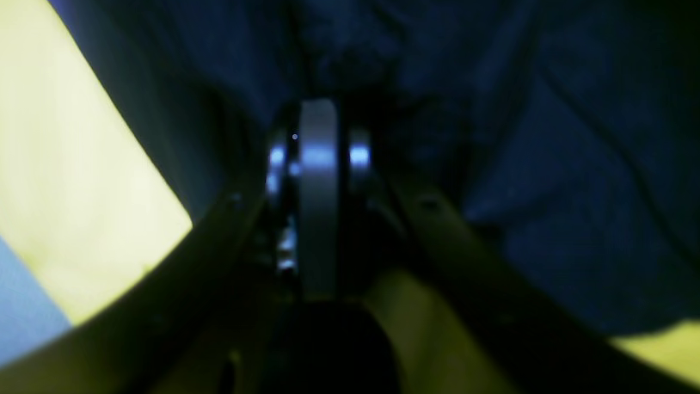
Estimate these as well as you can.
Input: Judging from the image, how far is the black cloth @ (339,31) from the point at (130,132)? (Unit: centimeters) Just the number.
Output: 9.1
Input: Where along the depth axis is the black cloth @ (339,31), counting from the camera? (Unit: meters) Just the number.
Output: 0.145
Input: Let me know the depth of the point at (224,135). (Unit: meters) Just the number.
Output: 0.161
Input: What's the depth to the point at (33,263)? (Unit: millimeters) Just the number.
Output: 200
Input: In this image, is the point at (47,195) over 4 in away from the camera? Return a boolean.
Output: True
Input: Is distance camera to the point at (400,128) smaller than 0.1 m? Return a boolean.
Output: False
